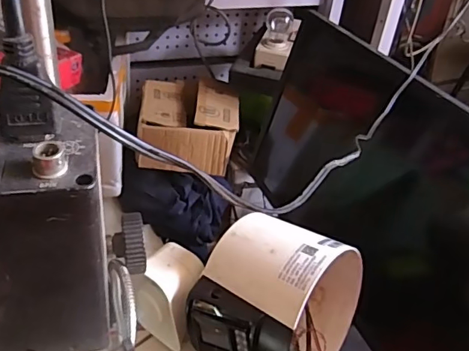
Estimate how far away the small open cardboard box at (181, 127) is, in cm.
105.0
